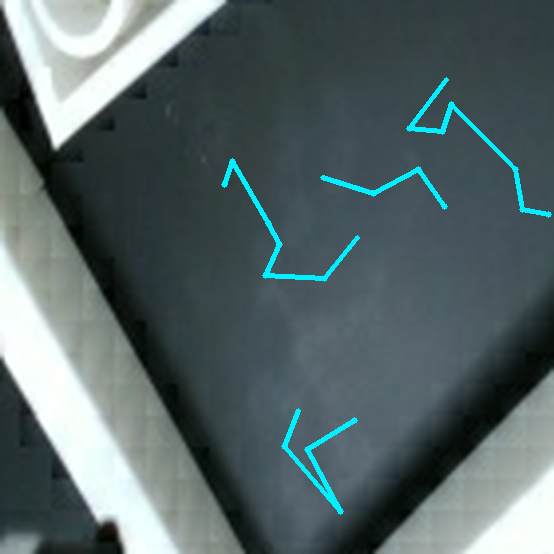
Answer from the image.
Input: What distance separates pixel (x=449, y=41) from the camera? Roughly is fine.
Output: Approx. 8 inches
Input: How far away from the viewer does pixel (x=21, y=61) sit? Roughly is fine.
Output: Approx. 9 inches
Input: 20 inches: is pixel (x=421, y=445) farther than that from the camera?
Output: No
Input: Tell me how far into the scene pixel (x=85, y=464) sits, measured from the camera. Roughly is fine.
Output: Approx. 10 inches
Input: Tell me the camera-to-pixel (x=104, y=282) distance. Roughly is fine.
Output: Approx. 10 inches
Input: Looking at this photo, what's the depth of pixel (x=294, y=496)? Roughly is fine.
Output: Approx. 10 inches
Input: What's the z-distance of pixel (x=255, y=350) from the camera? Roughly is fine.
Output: Approx. 10 inches
